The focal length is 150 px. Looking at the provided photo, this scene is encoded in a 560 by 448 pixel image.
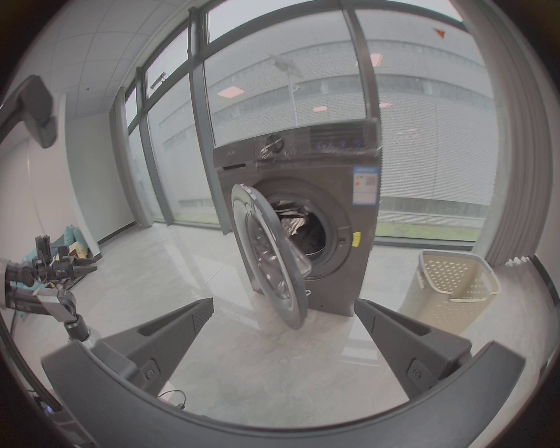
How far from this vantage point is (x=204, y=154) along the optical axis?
1.324m

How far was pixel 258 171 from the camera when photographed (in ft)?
1.638

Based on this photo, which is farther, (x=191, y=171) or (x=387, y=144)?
(x=191, y=171)

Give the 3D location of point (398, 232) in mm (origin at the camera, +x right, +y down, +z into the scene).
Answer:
(952, 71, 1030)

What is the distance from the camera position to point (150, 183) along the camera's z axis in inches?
80.66

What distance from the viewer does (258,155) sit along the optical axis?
467mm

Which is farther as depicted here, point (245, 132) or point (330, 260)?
point (245, 132)

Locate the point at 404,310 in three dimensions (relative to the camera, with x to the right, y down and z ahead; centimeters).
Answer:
(60.1, 42.7, 54.2)

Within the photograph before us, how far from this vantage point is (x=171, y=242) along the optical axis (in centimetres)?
169.4

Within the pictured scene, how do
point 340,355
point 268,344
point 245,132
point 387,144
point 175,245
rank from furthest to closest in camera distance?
1. point 175,245
2. point 245,132
3. point 387,144
4. point 268,344
5. point 340,355

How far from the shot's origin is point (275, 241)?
11.26 inches

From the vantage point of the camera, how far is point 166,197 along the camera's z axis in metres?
2.172

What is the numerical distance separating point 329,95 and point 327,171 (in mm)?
913

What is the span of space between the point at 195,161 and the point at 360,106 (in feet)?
5.729

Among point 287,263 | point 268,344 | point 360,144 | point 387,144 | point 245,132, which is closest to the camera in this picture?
point 287,263

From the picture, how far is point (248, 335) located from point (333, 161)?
2.718 ft

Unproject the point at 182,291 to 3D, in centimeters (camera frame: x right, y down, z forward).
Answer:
(-72.3, 50.5, 93.6)

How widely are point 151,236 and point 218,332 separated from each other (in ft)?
7.235

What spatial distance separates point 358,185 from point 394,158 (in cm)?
75.8

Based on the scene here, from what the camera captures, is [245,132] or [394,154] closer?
[394,154]

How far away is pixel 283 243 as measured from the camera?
0.282 m

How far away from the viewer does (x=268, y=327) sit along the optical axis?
0.675 m

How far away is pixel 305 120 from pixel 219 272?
52.71 inches
